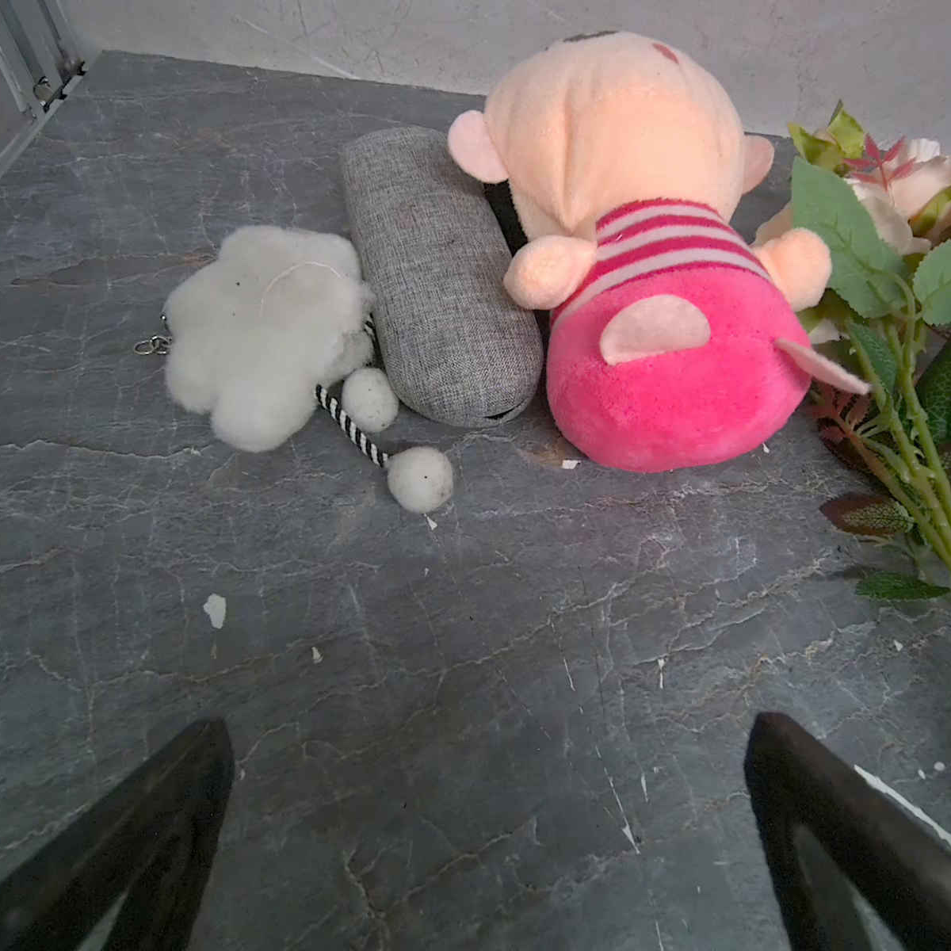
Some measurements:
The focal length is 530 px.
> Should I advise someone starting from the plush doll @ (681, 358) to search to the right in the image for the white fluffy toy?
no
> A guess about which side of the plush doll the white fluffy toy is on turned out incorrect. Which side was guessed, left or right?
right
